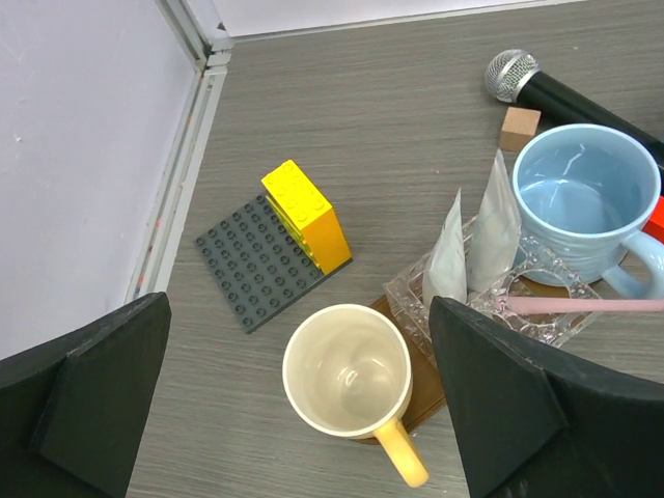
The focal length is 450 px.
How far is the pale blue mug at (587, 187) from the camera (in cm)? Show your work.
Real span ≈ 12.3 cm
Opposite edges: (573, 124), (609, 285)
Span in the image = √((609 - 573)² + (285 - 124)²) = 165 px
Distance = focal length · real span / span in the image = 450 · 12.3 / 165 = 33.5 cm
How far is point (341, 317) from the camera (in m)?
0.304
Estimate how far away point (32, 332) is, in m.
0.428
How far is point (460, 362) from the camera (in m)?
0.121
